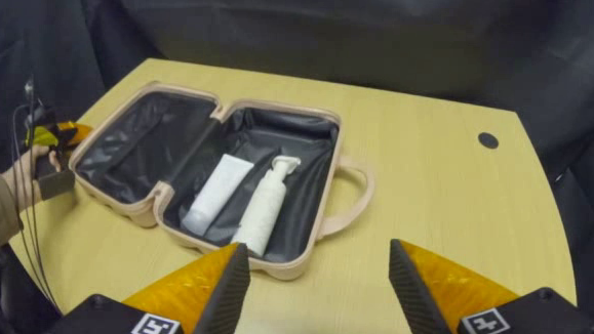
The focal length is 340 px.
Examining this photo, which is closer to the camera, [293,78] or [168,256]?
[168,256]

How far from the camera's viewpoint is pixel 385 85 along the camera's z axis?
2.428ft

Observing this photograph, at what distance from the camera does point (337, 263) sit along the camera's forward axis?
451 millimetres

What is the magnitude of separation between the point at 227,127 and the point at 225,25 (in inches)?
14.72

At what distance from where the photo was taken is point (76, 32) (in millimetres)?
953

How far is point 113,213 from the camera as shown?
518 mm

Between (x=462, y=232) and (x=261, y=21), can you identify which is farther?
(x=261, y=21)

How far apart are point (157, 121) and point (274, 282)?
41.0 cm

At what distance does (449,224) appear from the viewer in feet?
1.58

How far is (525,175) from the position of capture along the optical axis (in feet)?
1.77

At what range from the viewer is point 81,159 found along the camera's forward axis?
52.3 centimetres

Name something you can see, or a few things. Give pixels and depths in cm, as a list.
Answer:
- pink suitcase (144, 209): 46.3 cm
- white tube (216, 194): 52.3 cm
- wooden table (441, 211): 50.1 cm
- white pump bottle (265, 206): 48.4 cm

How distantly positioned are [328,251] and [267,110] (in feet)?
1.03

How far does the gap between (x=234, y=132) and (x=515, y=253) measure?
565 mm

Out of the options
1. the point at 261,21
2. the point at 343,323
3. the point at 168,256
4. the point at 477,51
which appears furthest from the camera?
the point at 261,21

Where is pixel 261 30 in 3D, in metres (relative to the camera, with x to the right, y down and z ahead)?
(-0.095, -0.380, 0.736)

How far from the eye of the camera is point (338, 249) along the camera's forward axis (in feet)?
1.54

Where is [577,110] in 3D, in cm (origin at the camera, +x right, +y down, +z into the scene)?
(74.4, -12.6, 61.8)
